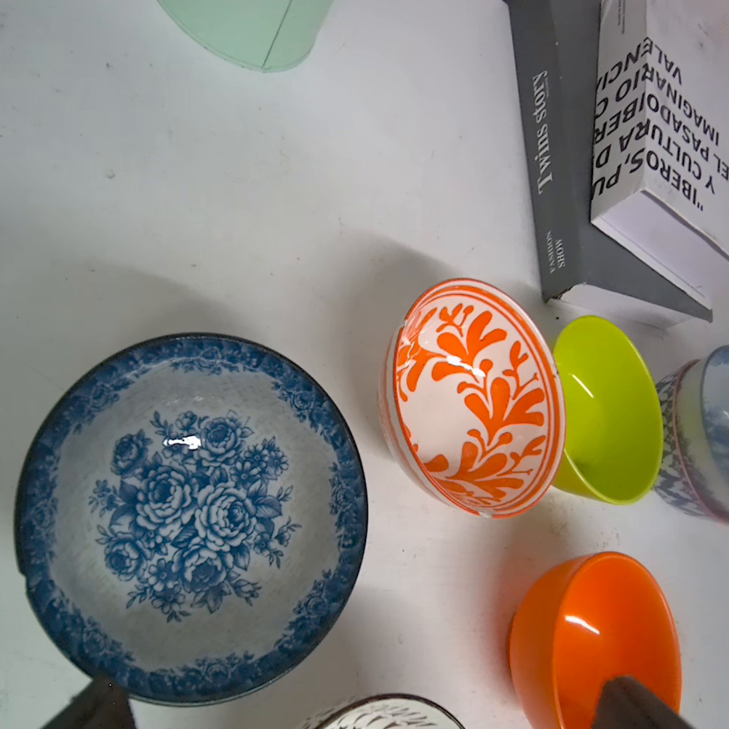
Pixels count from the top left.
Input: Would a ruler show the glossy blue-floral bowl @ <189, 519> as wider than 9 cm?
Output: Yep
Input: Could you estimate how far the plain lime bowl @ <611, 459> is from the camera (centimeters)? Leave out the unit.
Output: 34.1
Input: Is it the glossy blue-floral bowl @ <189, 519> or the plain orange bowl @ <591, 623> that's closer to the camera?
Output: glossy blue-floral bowl
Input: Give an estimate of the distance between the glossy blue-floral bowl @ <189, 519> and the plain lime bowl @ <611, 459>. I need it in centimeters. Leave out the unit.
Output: 27.9
